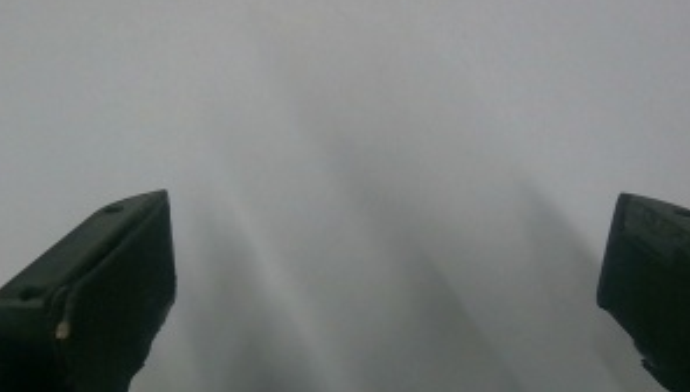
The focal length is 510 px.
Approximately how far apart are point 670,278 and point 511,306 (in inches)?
2.26

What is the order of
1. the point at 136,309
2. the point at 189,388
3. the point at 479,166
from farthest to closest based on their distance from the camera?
the point at 479,166 > the point at 189,388 > the point at 136,309

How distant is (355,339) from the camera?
12.7cm

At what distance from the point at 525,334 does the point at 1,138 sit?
0.154 meters

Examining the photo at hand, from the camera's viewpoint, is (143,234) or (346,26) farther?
(346,26)

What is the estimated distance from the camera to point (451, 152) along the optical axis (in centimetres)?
15.0

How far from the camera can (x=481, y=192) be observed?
0.146m

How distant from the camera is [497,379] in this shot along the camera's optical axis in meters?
0.125

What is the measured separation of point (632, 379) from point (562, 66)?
0.316 ft

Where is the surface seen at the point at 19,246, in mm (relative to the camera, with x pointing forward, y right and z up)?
(130, -85, -13)

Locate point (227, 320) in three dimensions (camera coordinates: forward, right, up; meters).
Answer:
(0.126, -0.029, -0.031)

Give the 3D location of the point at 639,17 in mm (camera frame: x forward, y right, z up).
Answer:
(178, 103, 63)

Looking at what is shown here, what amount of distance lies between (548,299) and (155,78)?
130mm

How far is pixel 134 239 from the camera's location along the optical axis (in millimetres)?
78

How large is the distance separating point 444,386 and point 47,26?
0.525 ft

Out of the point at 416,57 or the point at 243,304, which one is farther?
the point at 416,57

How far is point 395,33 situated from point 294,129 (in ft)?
0.162

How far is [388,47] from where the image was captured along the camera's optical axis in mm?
165

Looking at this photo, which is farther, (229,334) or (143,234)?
(229,334)

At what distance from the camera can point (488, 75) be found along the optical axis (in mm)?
163

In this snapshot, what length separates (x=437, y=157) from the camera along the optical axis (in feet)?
0.490

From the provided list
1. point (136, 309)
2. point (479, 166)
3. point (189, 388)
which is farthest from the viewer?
point (479, 166)

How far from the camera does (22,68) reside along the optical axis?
15.3 centimetres
